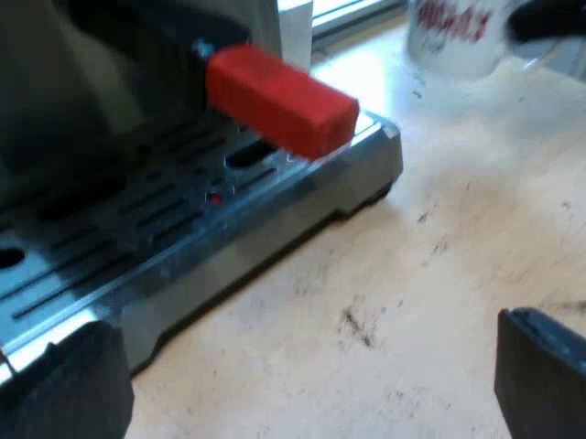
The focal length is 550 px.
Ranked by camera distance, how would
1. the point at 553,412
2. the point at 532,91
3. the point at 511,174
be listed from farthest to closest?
the point at 532,91 → the point at 511,174 → the point at 553,412

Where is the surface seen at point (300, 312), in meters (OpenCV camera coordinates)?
(0.000, 0.049, 0.343)

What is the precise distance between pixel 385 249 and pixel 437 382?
0.107 m

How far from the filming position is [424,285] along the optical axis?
366 mm

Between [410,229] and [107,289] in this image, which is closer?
[107,289]

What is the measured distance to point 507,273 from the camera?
37.8cm

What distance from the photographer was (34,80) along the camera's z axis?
1.014ft

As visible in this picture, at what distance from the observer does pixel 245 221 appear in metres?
0.322

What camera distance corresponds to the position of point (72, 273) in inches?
11.02

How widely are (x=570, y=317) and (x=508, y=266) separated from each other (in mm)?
51

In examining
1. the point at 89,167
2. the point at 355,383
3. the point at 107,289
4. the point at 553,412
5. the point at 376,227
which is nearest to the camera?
the point at 553,412

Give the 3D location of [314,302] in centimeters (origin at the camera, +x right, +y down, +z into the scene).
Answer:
(0.9, 4.3, 34.9)

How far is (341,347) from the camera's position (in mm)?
325

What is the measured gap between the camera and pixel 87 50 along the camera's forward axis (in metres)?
0.324

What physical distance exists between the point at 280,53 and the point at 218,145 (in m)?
0.130

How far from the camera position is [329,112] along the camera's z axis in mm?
152

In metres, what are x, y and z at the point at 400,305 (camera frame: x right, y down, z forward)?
(0.063, 0.046, 0.352)

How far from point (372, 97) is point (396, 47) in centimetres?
12.2

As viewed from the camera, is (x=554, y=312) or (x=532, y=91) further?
(x=532, y=91)

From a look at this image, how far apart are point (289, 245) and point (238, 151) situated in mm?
74

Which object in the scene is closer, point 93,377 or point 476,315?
point 93,377

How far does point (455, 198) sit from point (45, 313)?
304mm

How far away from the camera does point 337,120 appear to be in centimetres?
15.3
